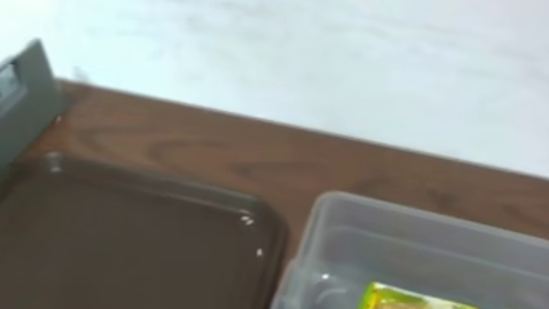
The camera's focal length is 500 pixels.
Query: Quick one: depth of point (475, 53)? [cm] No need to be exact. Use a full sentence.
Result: From where the picture was taken, point (475, 53) is about 54 cm away.
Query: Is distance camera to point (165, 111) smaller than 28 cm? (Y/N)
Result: N
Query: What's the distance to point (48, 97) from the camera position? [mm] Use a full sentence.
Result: Along the camera's viewing axis, point (48, 97) is 591 mm out.
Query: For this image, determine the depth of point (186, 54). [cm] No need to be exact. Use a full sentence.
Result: In camera coordinates, point (186, 54) has a depth of 62 cm.
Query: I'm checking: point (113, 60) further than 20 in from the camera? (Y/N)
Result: Y
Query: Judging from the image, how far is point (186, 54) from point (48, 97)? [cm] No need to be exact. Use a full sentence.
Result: In the real scene, point (186, 54) and point (48, 97) are separated by 17 cm, point to point.
